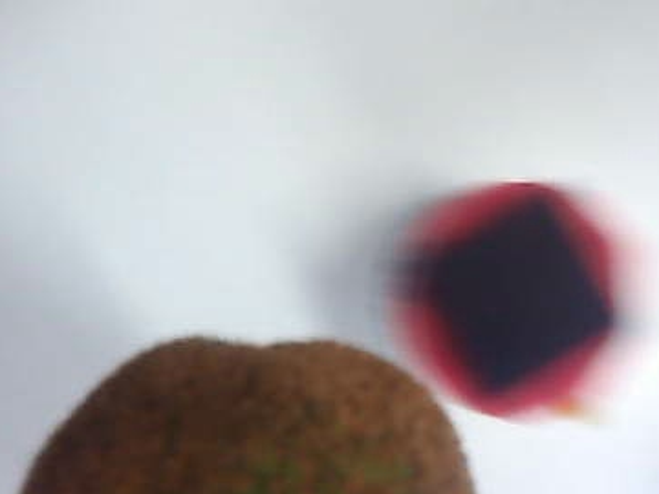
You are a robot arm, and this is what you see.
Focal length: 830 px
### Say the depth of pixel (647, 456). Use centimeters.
22.2 cm

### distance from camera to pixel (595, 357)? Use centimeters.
17.2 cm

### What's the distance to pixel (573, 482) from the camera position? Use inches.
8.7 in

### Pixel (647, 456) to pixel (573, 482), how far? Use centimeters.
2.1 cm

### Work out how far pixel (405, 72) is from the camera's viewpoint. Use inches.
8.7 in

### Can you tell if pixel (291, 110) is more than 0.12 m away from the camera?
Yes

